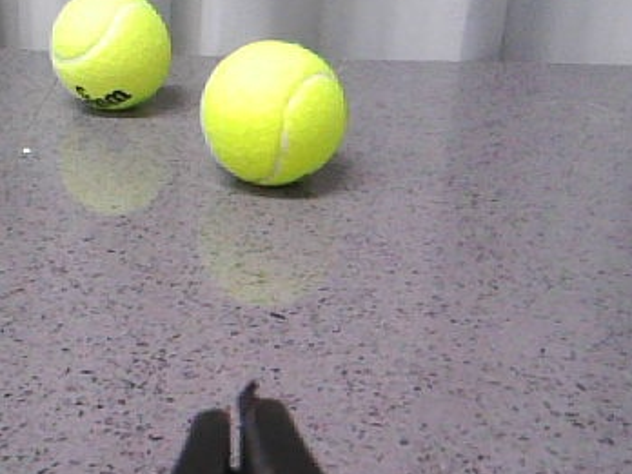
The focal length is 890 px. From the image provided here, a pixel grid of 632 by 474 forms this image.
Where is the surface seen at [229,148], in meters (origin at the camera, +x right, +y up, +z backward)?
(-0.039, 0.040, -0.398)

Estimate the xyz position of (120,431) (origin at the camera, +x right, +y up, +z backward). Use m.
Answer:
(-0.056, -0.056, -0.253)

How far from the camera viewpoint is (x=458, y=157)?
1.583 ft

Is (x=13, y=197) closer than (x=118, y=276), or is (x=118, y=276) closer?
(x=118, y=276)

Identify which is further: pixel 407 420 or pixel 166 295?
pixel 166 295

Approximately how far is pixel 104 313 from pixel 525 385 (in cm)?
14.2

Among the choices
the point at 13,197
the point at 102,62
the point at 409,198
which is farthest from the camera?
the point at 102,62

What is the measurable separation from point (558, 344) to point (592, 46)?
0.417m

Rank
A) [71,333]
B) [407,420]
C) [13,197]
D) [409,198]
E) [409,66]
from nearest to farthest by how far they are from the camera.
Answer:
[407,420] → [71,333] → [13,197] → [409,198] → [409,66]

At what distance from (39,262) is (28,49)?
0.356 m

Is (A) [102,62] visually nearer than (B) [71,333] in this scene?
No

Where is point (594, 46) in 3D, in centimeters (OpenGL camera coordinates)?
(20.1, 13.9, -67.8)

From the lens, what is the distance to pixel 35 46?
0.641 m

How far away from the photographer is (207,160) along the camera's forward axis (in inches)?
17.69

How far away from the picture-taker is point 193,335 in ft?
0.988

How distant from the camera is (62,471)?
0.235m

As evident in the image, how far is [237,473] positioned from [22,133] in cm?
40.6

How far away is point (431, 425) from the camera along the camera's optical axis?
269 mm

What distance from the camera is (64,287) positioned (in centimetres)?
32.3

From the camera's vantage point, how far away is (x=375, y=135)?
504 mm

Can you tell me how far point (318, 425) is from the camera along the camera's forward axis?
0.864ft

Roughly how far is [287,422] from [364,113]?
0.444 m

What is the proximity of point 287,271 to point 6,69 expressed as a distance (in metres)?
0.317
